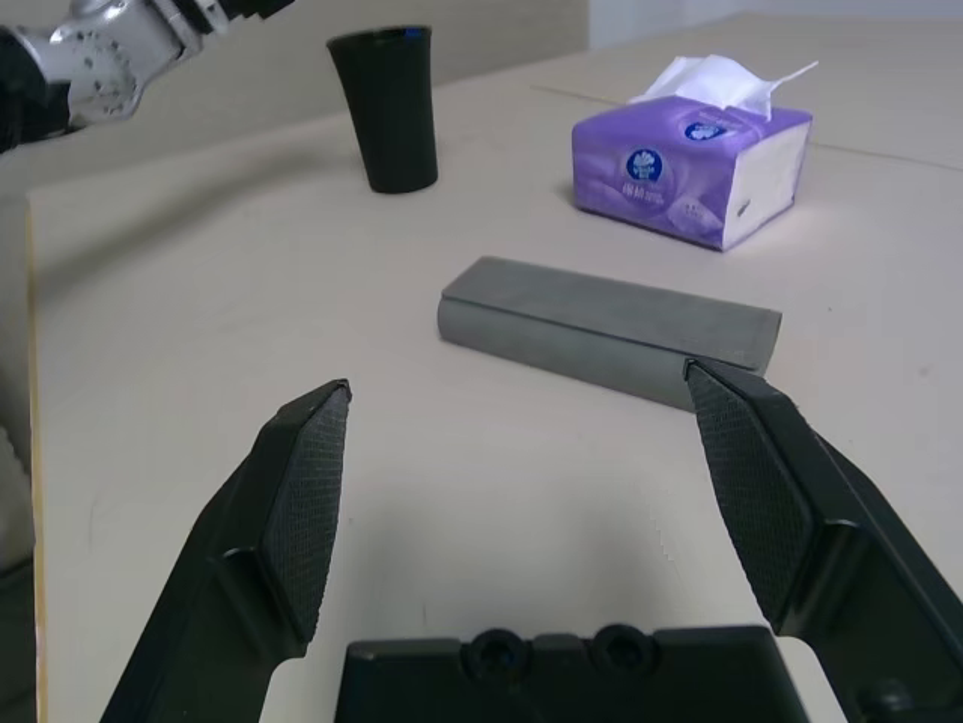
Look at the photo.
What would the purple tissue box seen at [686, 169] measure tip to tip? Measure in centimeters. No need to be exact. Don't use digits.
fifteen centimetres
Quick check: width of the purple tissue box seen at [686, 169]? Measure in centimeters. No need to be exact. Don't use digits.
eight centimetres
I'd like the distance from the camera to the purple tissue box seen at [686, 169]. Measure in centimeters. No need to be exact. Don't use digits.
thirty-five centimetres
